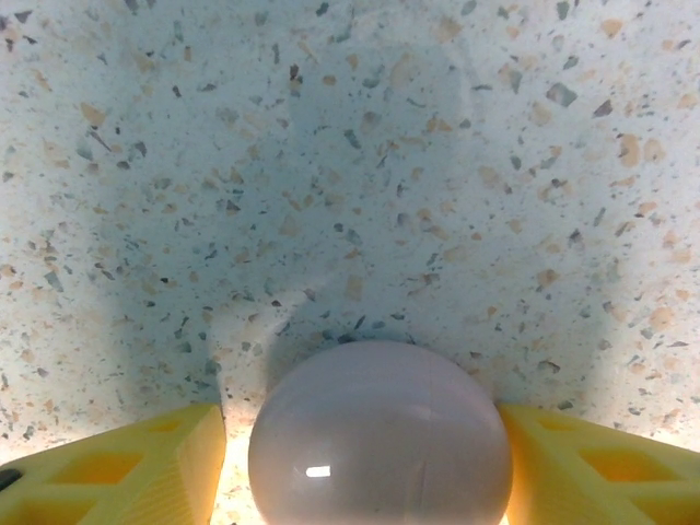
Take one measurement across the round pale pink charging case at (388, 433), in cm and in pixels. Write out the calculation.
Actual size ≈ 4.7 cm
Endpoints: (253, 433), (505, 433)
Apparent size = 505 − 253 = 252 px
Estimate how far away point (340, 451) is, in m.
0.073
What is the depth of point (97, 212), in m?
0.080
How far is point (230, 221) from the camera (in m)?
0.080
